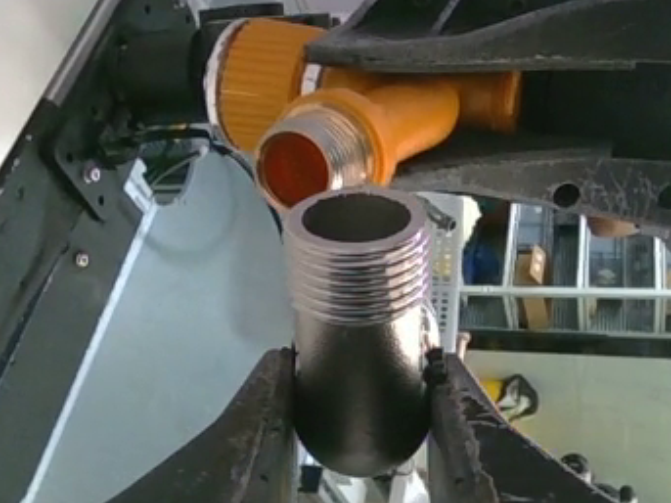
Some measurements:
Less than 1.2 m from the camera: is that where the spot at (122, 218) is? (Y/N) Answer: Y
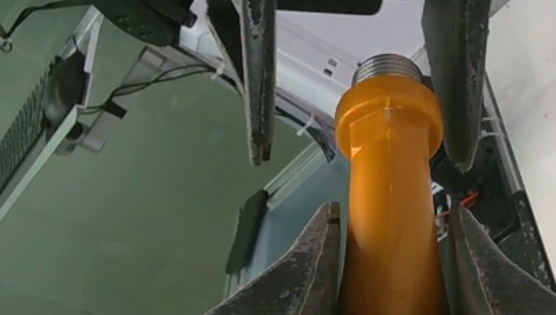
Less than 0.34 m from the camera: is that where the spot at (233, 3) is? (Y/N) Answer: Y
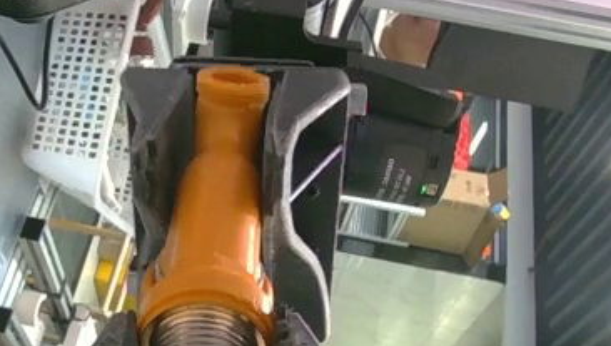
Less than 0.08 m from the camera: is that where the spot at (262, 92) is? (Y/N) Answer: N
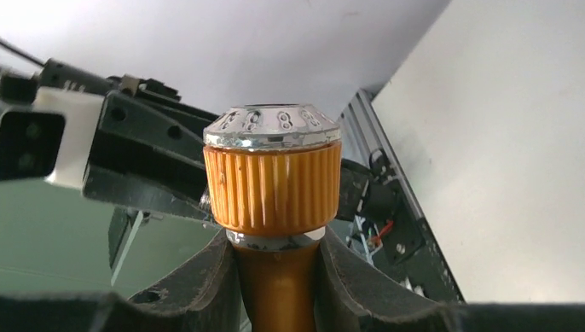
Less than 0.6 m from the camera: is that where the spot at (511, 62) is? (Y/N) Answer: Y
